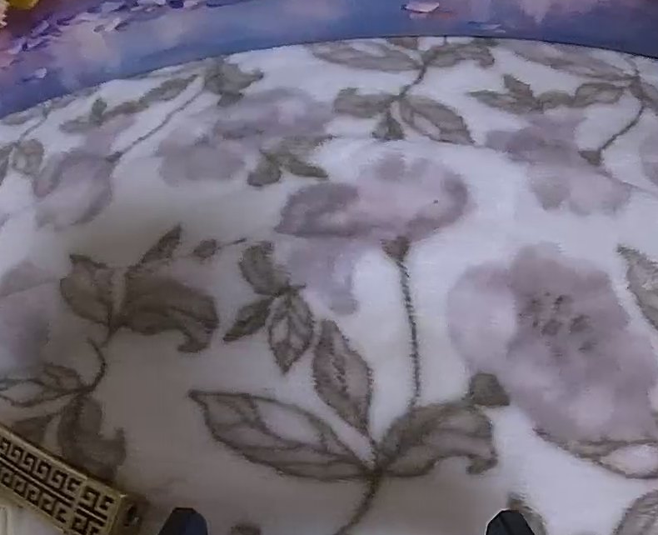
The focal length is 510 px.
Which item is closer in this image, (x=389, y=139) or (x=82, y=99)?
(x=389, y=139)

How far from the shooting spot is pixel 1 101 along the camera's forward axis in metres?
0.27

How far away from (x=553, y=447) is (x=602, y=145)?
0.435 feet

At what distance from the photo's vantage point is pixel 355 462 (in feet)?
0.45

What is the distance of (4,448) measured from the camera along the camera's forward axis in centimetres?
14.1

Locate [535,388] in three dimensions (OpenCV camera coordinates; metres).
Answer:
(0.063, 0.035, 0.143)

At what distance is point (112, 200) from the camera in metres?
0.21

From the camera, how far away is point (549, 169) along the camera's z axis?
0.603ft

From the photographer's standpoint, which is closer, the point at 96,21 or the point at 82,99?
the point at 96,21

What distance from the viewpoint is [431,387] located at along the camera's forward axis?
0.15m

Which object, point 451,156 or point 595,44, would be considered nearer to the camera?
point 451,156

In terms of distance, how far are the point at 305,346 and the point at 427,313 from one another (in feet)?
0.13

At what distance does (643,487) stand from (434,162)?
13.5 centimetres

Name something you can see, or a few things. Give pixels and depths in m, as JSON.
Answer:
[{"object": "bar", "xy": [46, 482], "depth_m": 0.133}]

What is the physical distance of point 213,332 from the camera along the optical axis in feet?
0.55

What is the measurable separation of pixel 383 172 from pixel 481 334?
0.242 feet

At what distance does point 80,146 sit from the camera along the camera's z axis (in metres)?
0.24

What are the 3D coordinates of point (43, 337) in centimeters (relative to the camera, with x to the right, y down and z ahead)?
(-10.7, 2.1, 17.0)
